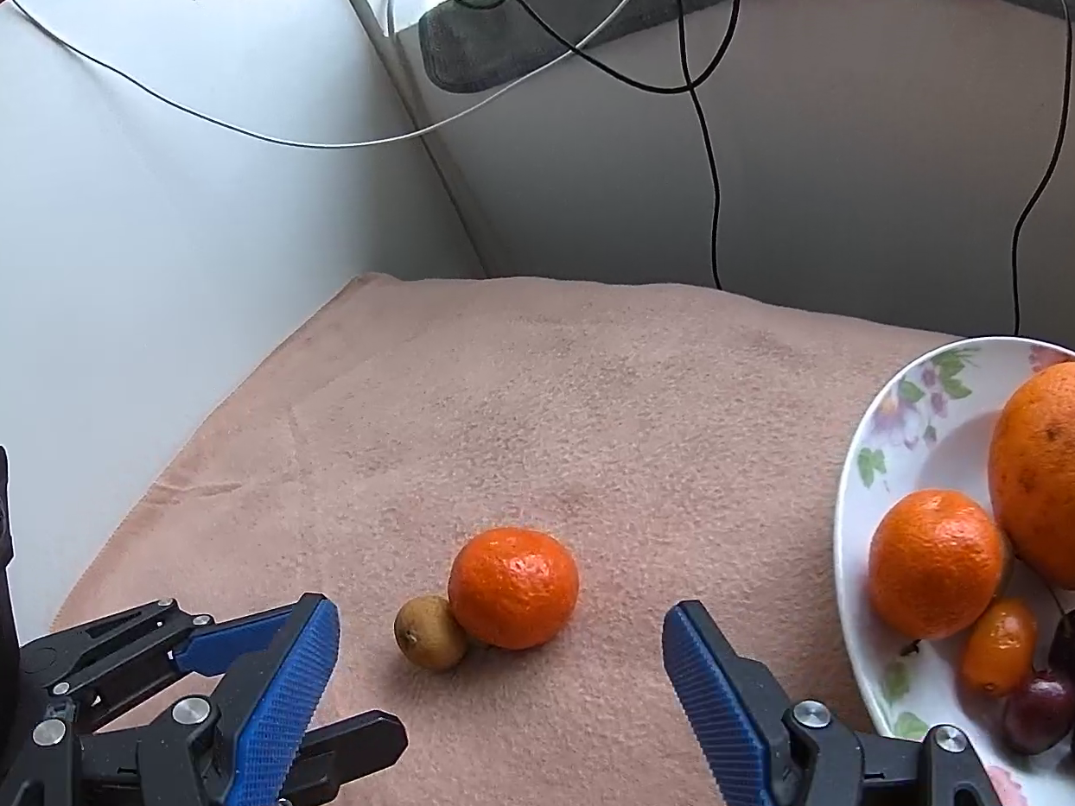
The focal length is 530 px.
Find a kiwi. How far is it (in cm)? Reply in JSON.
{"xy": [431, 632], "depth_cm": 16.4}
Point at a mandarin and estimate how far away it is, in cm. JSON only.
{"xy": [513, 586], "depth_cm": 15.1}
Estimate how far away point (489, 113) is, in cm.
37.6
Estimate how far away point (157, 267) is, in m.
0.293
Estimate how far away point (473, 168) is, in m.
0.438
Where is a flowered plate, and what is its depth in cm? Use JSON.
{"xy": [916, 403], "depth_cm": 13.5}
